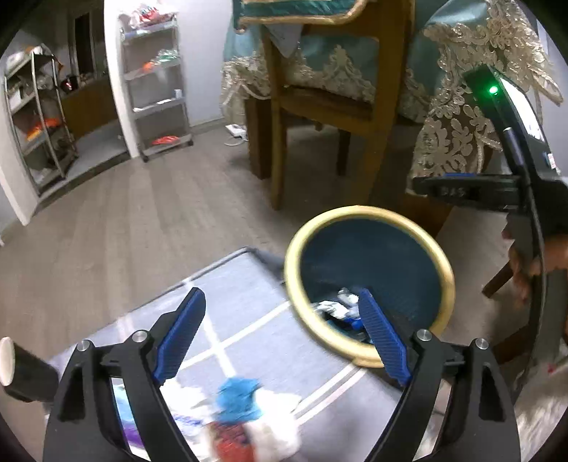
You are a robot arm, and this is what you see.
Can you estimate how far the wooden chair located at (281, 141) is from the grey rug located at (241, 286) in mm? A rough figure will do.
About 477mm
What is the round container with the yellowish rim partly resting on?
The grey rug
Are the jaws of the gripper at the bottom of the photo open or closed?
They are open
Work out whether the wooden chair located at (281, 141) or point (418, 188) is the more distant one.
The wooden chair located at (281, 141)
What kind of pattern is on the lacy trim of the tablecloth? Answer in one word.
Floral
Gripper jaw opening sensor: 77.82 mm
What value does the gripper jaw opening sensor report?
The gripper jaw opening sensor reports 77.82 mm.
